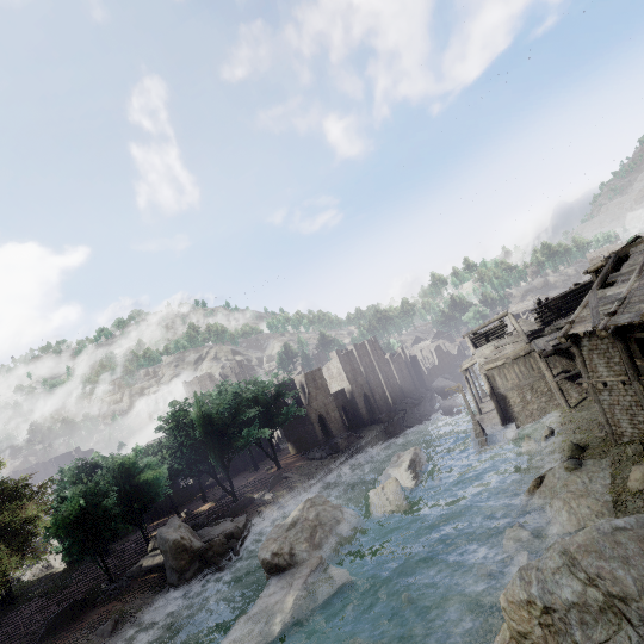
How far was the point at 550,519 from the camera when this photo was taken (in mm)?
17852

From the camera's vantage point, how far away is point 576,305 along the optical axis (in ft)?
129

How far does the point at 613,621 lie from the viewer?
333 inches

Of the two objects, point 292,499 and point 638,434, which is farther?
point 292,499

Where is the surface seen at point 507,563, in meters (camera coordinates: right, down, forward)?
(8.15, 10.68, 16.71)

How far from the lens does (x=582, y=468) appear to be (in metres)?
19.4

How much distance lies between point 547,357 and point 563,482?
1586 cm

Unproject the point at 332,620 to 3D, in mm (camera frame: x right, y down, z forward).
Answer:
(486, 14497, 18299)

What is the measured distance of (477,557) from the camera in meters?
18.3

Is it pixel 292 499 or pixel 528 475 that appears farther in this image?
pixel 292 499

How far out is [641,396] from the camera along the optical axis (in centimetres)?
1819

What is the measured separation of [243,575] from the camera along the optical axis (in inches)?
1018

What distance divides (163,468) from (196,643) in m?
14.9

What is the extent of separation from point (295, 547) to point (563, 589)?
55.0 feet

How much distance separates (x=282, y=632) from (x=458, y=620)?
836 cm

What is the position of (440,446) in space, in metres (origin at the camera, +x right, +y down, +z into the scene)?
(12.41, 13.18, 39.85)

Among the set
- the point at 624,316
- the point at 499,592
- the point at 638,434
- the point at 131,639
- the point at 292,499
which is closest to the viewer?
the point at 499,592

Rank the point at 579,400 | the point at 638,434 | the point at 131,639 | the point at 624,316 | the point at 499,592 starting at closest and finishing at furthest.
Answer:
1. the point at 499,592
2. the point at 624,316
3. the point at 638,434
4. the point at 131,639
5. the point at 579,400

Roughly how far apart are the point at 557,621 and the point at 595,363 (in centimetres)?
1486

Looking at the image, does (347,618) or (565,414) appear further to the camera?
(565,414)

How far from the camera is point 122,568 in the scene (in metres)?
30.2

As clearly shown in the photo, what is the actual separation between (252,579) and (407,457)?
1625 centimetres

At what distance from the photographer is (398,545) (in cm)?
2298
